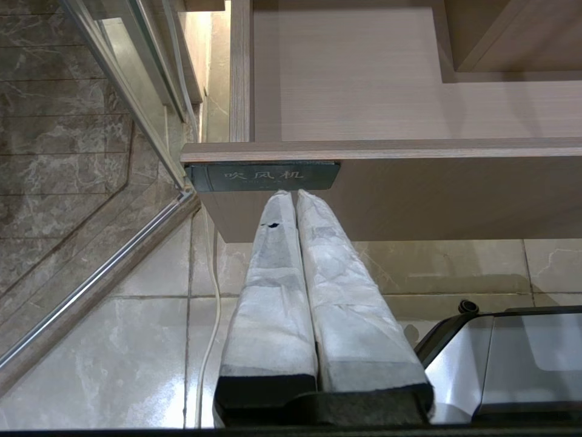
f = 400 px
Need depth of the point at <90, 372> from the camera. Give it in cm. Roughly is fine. 48 centimeters
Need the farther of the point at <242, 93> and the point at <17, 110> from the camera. the point at <17, 110>
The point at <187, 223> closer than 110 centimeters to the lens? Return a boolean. true
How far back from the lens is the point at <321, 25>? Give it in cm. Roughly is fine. 41 centimeters
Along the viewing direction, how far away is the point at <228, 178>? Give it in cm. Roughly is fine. 22 centimeters
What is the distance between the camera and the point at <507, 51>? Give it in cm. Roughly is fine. 38 centimeters
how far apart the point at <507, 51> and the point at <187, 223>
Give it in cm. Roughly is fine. 41 centimeters
